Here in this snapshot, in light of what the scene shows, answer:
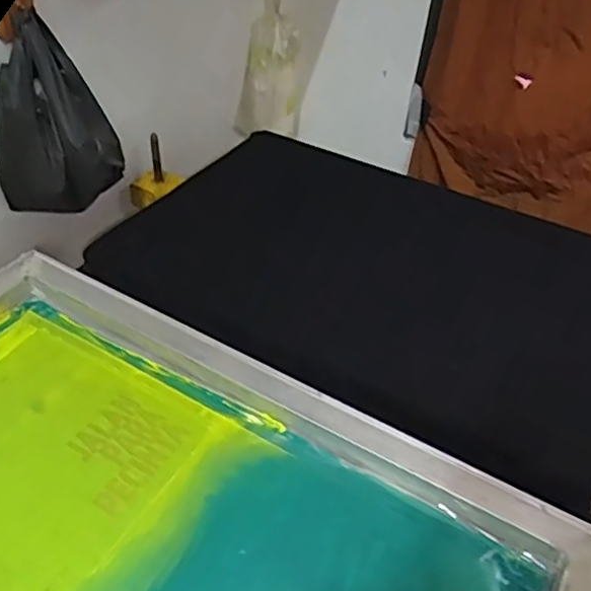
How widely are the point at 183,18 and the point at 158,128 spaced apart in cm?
19.5

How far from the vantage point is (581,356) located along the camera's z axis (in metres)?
0.784

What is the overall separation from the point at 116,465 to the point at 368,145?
35.74 inches

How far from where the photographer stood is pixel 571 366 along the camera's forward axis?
2.539ft

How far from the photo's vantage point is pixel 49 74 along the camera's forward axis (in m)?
0.746

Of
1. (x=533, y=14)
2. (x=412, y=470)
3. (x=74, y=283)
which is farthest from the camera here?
(x=533, y=14)

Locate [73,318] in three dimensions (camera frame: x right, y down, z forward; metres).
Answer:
(-0.244, 0.026, 0.710)

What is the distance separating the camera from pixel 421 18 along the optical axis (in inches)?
43.06

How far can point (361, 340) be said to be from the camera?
0.668 m

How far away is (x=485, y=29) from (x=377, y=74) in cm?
22.5

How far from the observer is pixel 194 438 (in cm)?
60.1

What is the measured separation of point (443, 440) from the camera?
2.143 ft

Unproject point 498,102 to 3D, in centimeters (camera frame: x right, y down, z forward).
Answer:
(32.6, -31.0, 104.9)

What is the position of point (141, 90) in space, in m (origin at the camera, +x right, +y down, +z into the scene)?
(-0.280, -0.371, 1.168)

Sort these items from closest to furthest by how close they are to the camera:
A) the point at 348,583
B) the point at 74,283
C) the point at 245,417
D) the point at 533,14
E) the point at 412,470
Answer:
the point at 348,583 < the point at 412,470 < the point at 245,417 < the point at 74,283 < the point at 533,14

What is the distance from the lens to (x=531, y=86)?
99.5cm

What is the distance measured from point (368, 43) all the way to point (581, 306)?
2.053 feet

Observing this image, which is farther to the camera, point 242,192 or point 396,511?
point 242,192

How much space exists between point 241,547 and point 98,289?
33.4cm

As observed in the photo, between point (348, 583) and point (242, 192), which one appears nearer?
point (348, 583)

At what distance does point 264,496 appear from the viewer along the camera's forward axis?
55.5cm

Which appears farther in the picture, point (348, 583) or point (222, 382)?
point (222, 382)

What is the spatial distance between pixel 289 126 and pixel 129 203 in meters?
0.432
